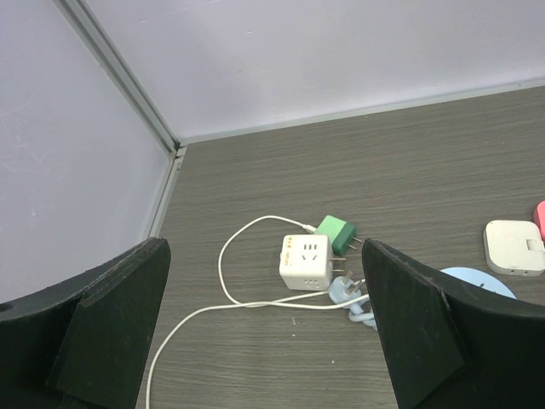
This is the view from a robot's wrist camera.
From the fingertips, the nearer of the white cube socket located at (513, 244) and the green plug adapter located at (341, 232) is the green plug adapter.
